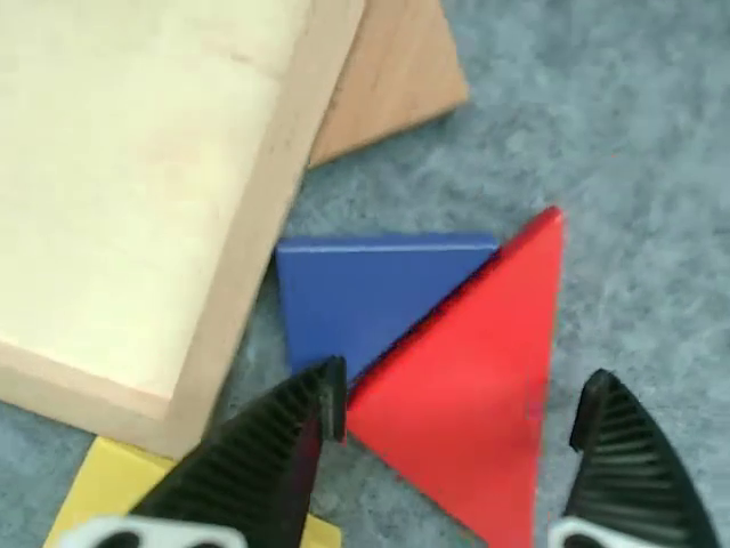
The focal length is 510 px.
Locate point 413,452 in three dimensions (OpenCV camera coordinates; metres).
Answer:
(0.008, 0.042, 0.122)

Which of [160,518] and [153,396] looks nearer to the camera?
[160,518]

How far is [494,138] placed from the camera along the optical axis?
0.353ft

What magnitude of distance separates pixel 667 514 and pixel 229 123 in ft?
0.334

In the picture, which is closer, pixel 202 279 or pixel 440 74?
pixel 440 74

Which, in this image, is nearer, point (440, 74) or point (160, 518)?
point (160, 518)

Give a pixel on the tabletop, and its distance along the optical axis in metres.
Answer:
(605,137), 0.107 metres

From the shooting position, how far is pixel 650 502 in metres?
0.078

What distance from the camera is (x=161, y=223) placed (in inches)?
4.39

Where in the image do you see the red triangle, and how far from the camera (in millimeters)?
(473, 365), 115 millimeters

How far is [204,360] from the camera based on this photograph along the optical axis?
0.381 feet

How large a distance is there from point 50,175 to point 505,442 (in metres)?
0.117

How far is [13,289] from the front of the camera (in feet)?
0.384

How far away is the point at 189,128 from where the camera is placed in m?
0.104

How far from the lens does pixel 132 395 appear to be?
0.405 ft

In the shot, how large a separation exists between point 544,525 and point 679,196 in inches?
3.62

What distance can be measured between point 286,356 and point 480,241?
0.054m

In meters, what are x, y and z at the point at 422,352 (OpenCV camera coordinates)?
(0.010, 0.017, 0.114)

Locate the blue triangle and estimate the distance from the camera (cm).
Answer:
(365, 291), 11.3 cm

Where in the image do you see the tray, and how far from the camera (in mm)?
(268,218), 105 mm

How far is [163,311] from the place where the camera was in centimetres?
12.0
